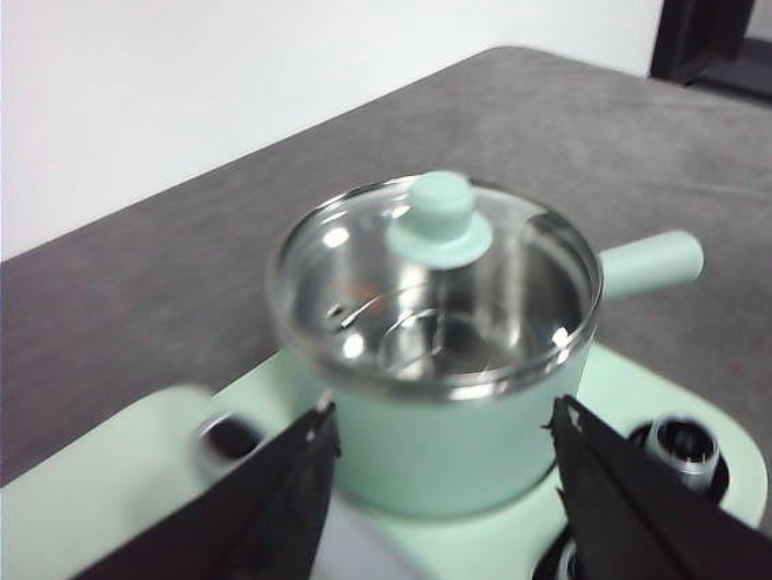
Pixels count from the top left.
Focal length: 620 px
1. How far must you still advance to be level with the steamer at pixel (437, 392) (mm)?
Approximately 102mm
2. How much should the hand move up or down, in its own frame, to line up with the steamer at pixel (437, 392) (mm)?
Down 57mm
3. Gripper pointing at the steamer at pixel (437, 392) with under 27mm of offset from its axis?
No
